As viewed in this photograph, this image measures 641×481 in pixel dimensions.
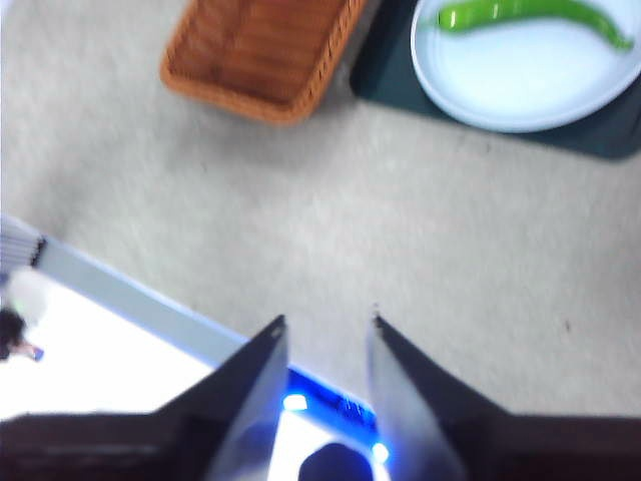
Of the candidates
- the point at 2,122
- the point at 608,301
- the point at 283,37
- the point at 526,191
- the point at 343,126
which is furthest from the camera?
the point at 2,122

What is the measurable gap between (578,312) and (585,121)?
155mm

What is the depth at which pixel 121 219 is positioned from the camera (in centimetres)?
52.7

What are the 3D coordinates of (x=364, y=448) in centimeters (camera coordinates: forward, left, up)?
(38.4, -3.0, -17.8)

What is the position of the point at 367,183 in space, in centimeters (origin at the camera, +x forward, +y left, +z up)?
(43.2, -3.7, 5.3)

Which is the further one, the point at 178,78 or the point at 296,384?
the point at 178,78

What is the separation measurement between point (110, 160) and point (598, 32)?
0.53m

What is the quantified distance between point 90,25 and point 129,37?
0.263ft

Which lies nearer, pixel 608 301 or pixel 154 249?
pixel 608 301

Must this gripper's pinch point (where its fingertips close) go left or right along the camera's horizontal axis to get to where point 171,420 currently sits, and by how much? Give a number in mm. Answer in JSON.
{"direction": "left", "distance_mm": 20}

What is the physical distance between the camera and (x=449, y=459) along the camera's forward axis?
0.230 feet

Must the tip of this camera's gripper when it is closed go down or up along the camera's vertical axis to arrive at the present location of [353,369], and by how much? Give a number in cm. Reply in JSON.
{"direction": "down", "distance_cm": 9.0}

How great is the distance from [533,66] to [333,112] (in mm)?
187

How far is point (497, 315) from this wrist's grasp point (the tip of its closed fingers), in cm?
27.5

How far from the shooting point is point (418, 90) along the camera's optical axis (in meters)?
0.43

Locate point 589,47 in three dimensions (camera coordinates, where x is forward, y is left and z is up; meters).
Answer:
(0.383, -0.221, 0.162)

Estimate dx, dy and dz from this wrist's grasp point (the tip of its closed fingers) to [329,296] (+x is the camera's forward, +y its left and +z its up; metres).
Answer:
(0.288, -0.001, -0.028)

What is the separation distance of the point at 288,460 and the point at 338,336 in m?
0.12

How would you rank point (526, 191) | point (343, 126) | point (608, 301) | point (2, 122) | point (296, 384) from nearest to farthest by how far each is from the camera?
point (608, 301)
point (526, 191)
point (296, 384)
point (343, 126)
point (2, 122)

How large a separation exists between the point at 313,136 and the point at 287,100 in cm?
5.2

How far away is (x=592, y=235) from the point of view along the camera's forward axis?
1.169 ft

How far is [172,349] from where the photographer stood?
475mm

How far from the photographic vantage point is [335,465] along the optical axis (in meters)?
0.39

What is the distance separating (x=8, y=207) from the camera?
23.50 inches

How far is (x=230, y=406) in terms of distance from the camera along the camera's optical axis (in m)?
0.08

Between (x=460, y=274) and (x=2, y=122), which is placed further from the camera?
(x=2, y=122)

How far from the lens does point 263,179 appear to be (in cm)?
47.3
